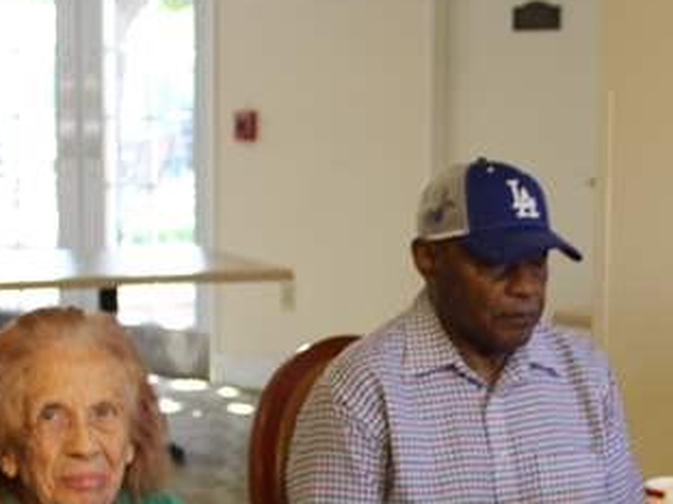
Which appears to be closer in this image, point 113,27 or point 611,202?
point 611,202

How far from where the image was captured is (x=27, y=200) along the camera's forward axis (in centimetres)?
1052

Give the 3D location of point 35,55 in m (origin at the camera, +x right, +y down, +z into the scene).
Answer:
(-1.67, -1.09, 10.34)

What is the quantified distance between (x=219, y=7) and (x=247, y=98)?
0.48 metres

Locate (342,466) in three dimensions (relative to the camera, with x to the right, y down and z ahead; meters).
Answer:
(0.01, 0.33, 2.78)

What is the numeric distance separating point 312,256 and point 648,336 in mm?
4697

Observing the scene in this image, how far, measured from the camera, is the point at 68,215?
10218mm

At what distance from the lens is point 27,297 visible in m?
10.4

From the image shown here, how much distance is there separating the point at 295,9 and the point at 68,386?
6.75 m

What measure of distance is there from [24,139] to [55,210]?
48 centimetres

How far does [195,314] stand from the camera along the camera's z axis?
970 cm

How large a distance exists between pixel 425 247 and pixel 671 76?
1.45m

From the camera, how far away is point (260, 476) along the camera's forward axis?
3055mm

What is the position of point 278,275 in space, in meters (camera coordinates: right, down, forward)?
(-0.22, 0.09, 7.02)

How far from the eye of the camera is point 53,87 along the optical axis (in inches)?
404

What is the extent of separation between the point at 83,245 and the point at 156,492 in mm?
7722

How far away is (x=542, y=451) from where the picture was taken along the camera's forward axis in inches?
114

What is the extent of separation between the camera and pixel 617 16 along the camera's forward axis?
4.29 meters

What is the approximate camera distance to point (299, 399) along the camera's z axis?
124 inches
